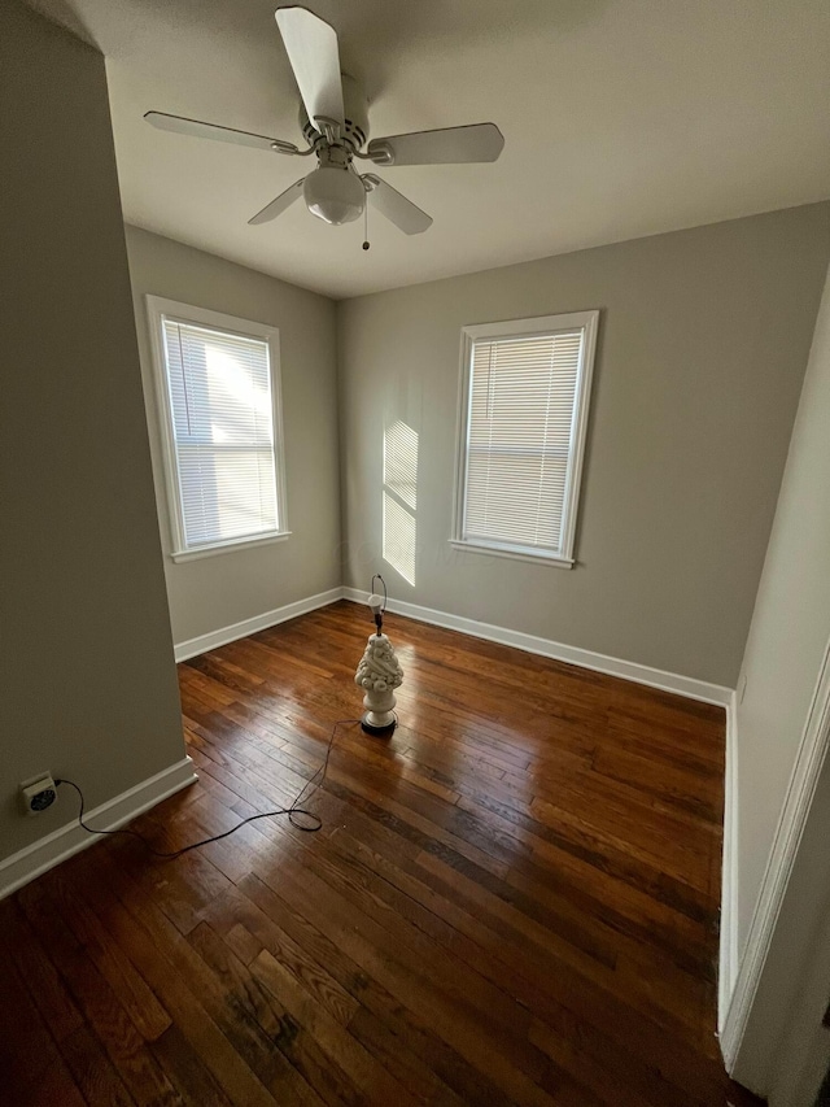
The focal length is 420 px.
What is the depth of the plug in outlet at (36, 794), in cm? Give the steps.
Edges: (22, 800), (57, 788)
Actual size ≈ 12.5 cm
Size in the image = √((57 - 22)² + (800 - 788)²) = 37 px
Depth = focal length · actual size / size in the image = 420 · 12.5 / 37 = 141.9 cm
